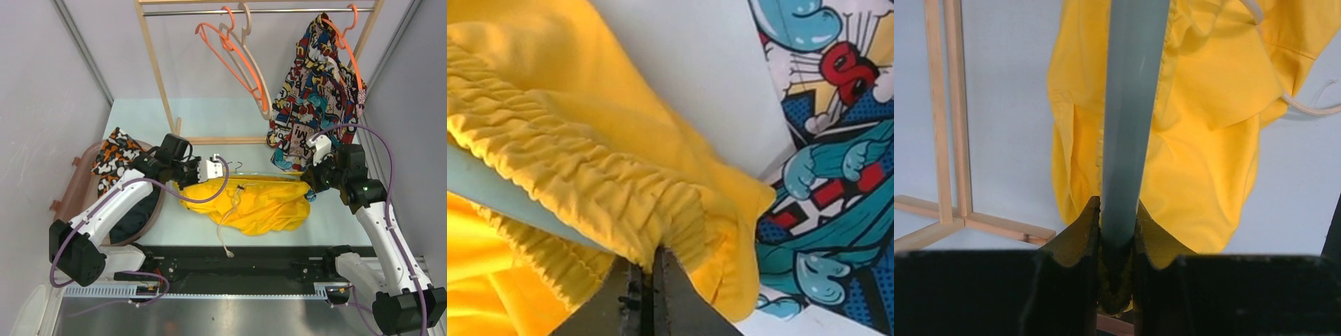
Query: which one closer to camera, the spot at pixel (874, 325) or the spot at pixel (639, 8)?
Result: the spot at pixel (874, 325)
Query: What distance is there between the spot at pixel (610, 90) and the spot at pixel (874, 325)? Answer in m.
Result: 0.184 m
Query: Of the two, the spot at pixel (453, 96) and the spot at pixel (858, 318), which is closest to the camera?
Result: the spot at pixel (453, 96)
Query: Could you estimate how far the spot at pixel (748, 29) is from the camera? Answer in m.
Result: 0.346 m
